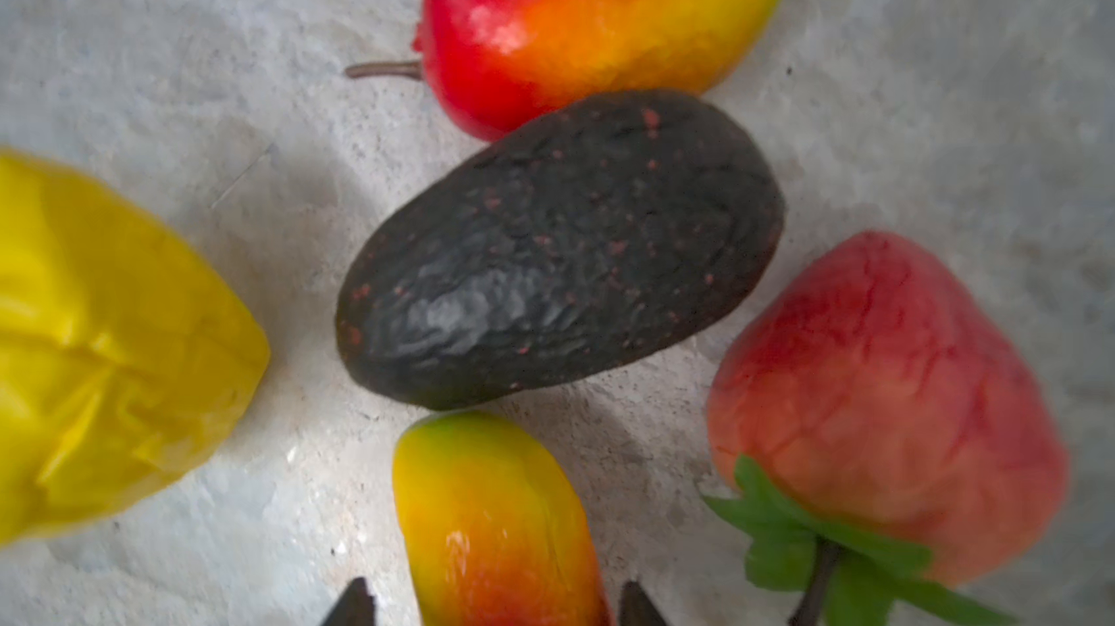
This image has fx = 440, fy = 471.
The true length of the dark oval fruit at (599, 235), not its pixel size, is 9.3 cm.
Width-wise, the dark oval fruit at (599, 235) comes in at 4.7 cm.
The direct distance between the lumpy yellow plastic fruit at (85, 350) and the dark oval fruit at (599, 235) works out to 8.8 cm.
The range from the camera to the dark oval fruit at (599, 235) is 7.9 cm.
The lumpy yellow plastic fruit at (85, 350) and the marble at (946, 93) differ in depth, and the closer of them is the lumpy yellow plastic fruit.
